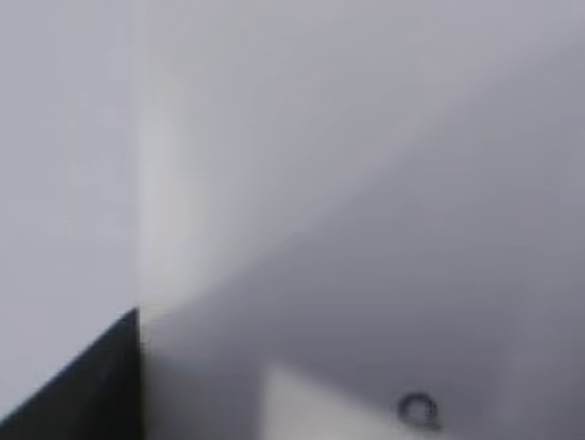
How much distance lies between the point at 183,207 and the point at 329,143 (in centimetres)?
1.8

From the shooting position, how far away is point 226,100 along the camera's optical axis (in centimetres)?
10.5

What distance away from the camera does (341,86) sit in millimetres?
103

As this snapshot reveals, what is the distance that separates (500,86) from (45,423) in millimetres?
56

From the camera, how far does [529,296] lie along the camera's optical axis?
0.10 meters

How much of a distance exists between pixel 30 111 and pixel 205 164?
6.00 inches

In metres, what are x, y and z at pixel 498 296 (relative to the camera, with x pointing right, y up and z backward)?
(0.023, -0.009, -0.105)

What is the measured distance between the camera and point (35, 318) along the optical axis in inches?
10.23

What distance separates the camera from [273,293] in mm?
108

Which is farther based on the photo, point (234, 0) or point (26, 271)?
point (26, 271)

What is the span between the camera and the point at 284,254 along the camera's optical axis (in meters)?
0.11

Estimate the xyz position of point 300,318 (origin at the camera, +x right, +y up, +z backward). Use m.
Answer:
(0.001, -0.011, -0.109)

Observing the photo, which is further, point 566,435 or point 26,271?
point 26,271

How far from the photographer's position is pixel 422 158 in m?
0.10

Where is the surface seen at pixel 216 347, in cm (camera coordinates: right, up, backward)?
(-0.8, -1.4, -11.0)

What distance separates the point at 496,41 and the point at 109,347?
0.175 feet

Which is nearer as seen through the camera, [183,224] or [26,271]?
[183,224]

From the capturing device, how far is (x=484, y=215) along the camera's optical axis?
4.06 inches

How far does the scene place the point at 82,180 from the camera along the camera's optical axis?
25.0cm

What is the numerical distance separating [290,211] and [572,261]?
0.03m
